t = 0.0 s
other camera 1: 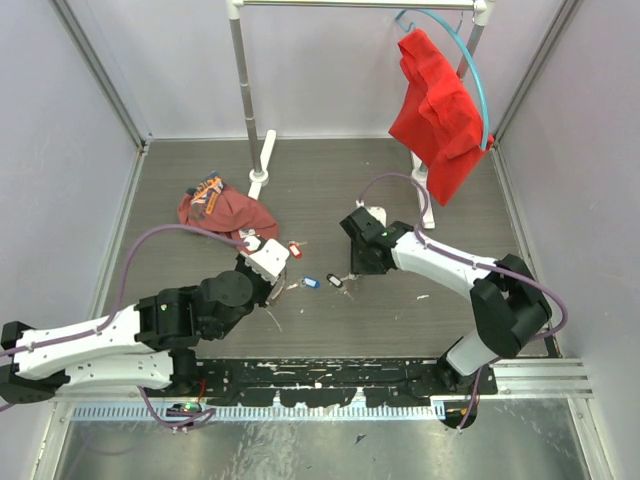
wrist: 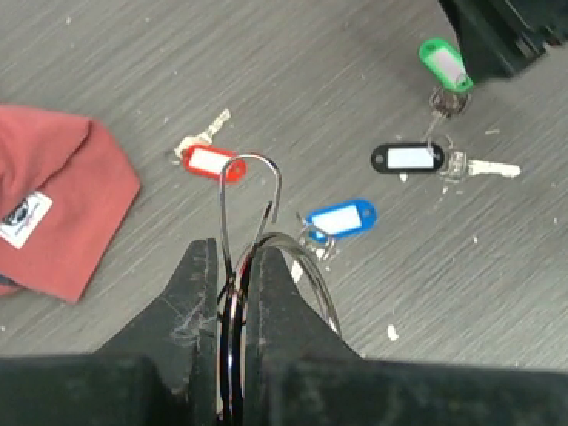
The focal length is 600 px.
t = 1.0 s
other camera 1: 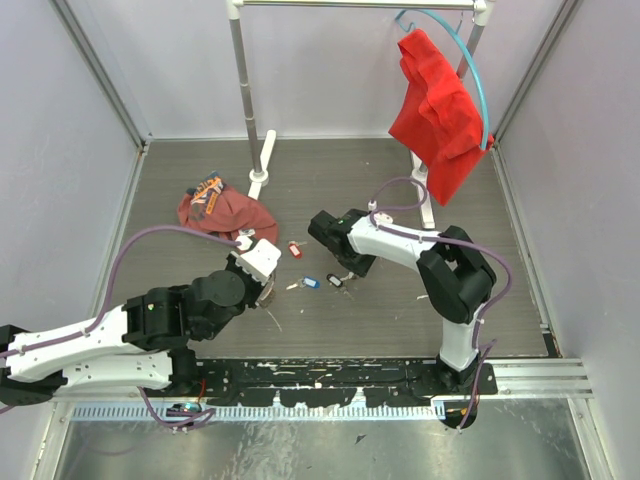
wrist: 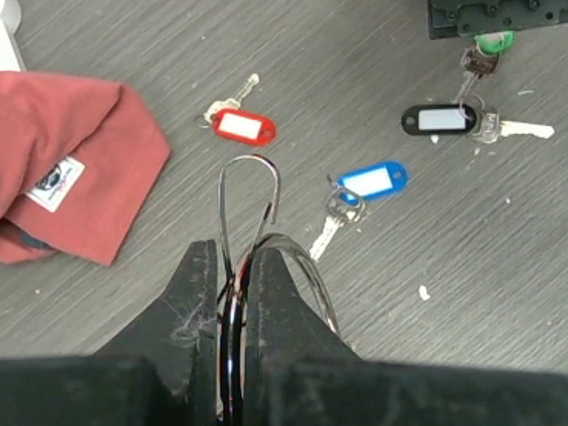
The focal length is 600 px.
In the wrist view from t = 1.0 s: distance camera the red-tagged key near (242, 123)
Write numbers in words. Forty-four centimetres
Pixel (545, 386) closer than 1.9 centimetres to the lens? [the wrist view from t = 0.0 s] No
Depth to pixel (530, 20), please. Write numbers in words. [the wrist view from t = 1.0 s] Thirty-two centimetres
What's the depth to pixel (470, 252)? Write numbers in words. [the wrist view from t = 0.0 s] Thirty-nine centimetres
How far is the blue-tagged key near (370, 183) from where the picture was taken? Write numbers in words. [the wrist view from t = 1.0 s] Forty-one centimetres
